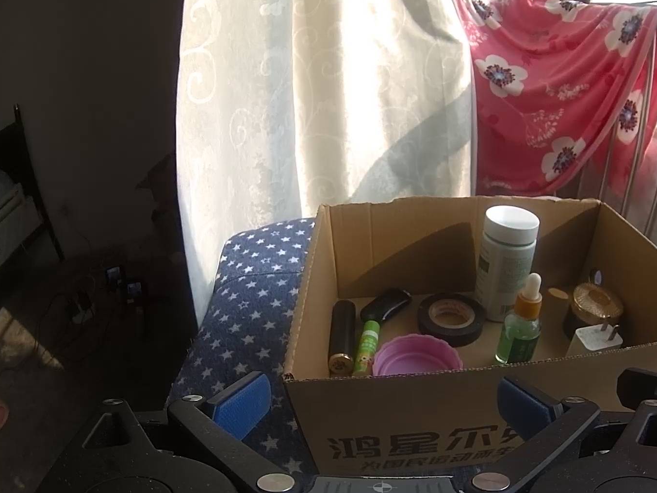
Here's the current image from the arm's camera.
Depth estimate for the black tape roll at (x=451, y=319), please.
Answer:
344mm
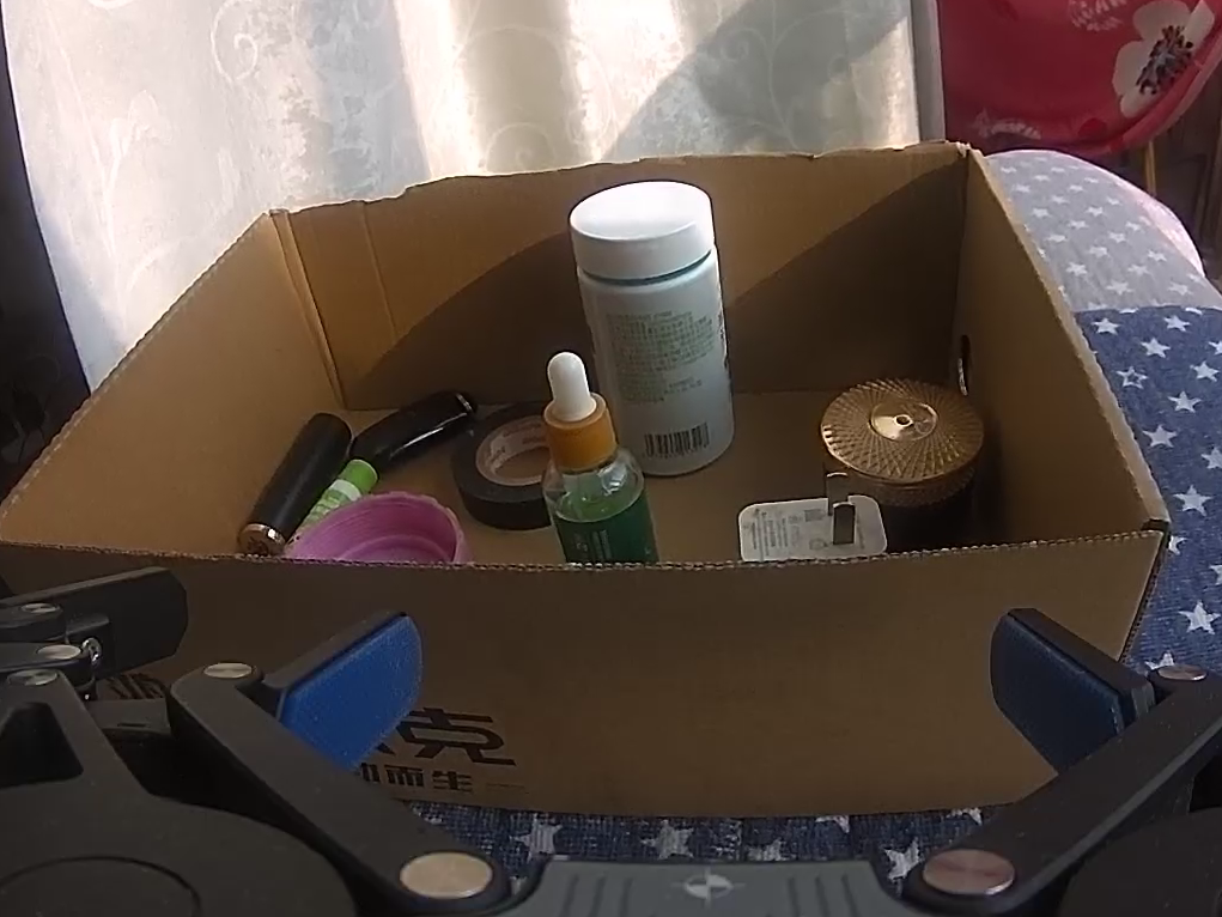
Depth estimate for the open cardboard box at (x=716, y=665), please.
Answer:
186mm
